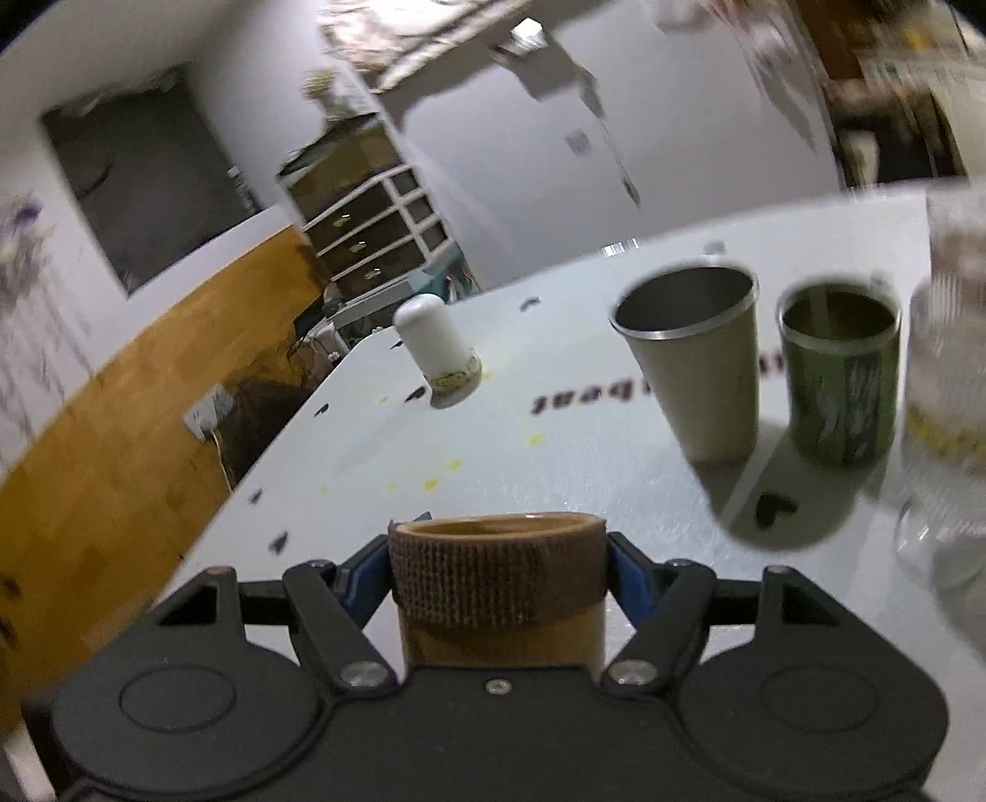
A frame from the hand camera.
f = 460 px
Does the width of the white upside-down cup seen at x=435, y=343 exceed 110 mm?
no
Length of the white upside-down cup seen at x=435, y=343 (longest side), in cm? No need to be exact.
Best guess, 11 cm.
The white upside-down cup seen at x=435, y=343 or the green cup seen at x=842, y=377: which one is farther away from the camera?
The white upside-down cup is the farther one.
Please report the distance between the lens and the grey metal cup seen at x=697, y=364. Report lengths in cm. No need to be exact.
Close to 21 cm.
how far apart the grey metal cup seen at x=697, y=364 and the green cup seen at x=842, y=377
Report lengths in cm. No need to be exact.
About 8 cm, straight-line.
